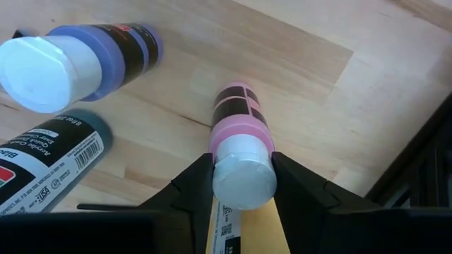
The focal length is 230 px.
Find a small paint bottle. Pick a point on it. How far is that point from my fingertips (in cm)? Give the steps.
Where the fingertips would meet: at (246, 164), depth: about 10.9 cm
Small paint bottle: at (241, 147), depth: about 9.6 cm
Forward = object depth - fingertip depth = 9.6 - 10.9 = -1.3 cm
Right of the fingertips: about -0.4 cm
Down from the fingertips: about -0.9 cm
Straight-line distance = sqrt(forward^2 + right^2 + down^2) = sqrt((-1.3)^2 + (-0.4)^2 + (-0.9)^2) = 1.6 cm
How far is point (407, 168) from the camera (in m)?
0.183
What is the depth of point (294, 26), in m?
0.157
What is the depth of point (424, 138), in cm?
17.8
